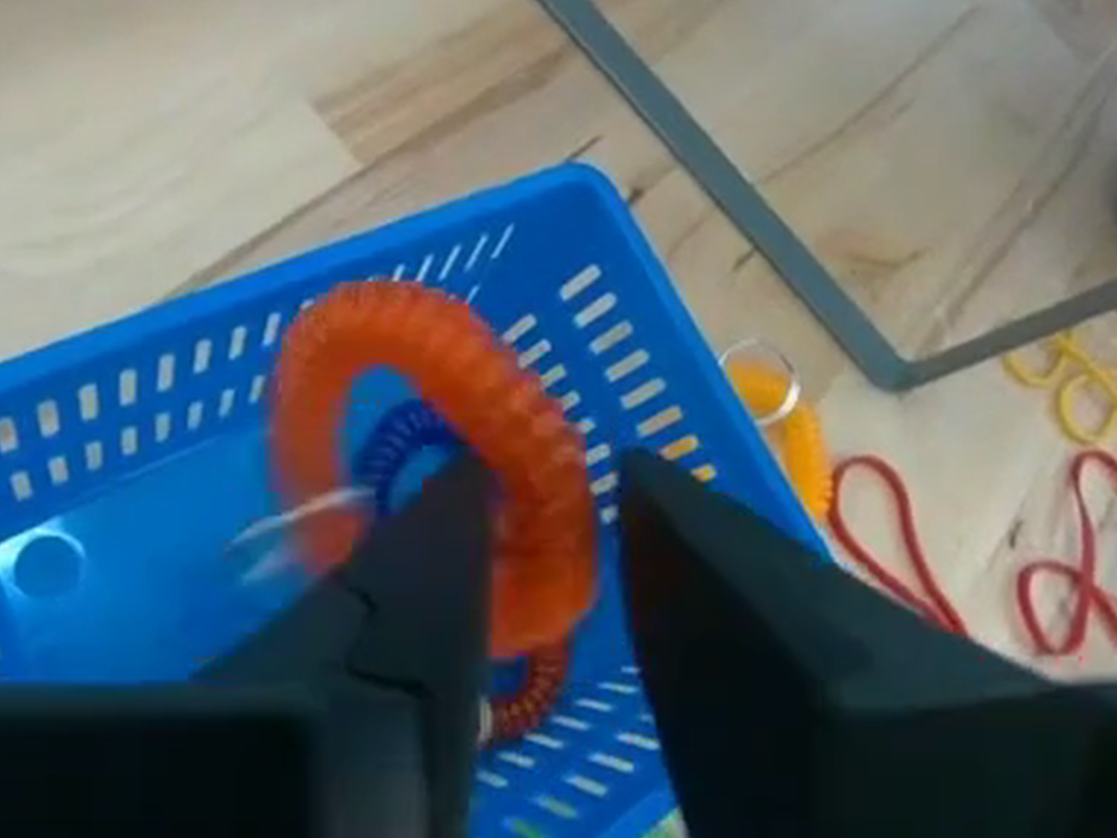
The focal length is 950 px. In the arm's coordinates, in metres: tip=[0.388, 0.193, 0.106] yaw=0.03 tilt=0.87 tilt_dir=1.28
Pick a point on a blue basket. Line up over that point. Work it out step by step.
Blue basket: pixel (36, 496)
Going straight down, the gripper lands at: (562, 490)
Offset right in the picture ~ -0.065 m
Offset up in the picture ~ 0.020 m
Picture right, in the arm's axes = (cos(yaw), sin(yaw)) = (cos(0.03), sin(0.03)) = (1.000, 0.030)
Picture up, in the arm's axes = (-sin(yaw), cos(yaw)) = (-0.030, 1.000)
Move = offset right * picture right + offset up * picture up = -0.065 * (1.000, 0.030) + 0.020 * (-0.030, 1.000) = (-0.066, 0.018) m
Goal = tip + move = (0.388, 0.193) + (-0.066, 0.018) = (0.322, 0.211) m
Distance to move = sqrt((-0.066)**2 + 0.018**2) = 0.068 m
Lined up to begin with (within 0.02 m)? 0.068 >= 0.02, so no
